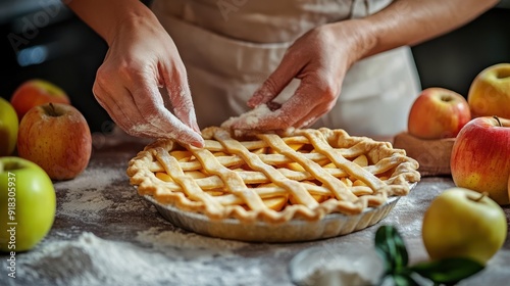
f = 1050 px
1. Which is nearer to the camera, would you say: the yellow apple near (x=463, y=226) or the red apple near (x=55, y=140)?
The yellow apple.
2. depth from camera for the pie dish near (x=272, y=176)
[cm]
95.2cm.
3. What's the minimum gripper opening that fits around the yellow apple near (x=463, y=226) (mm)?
66mm.
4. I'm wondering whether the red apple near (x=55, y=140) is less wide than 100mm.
Yes.
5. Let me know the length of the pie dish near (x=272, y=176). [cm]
26.4cm.
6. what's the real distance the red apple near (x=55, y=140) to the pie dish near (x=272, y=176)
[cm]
24.1cm.
